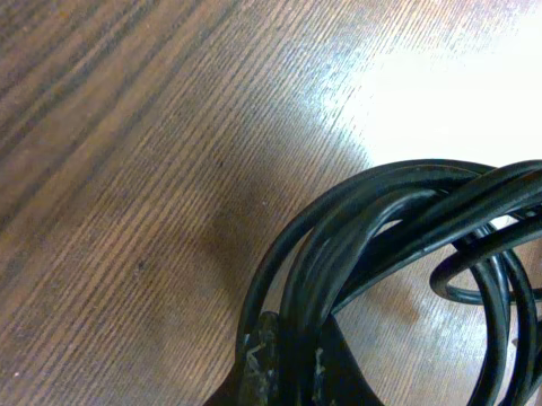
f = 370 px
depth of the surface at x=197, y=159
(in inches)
5 inches.
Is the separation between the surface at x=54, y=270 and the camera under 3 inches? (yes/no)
No
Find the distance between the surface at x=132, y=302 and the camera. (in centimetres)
It's about 12 centimetres away.
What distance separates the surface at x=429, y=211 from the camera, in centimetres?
Depth: 9 centimetres.
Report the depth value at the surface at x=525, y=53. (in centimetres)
Somewhere near 23 centimetres.
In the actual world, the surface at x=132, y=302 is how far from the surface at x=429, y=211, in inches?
~4 inches
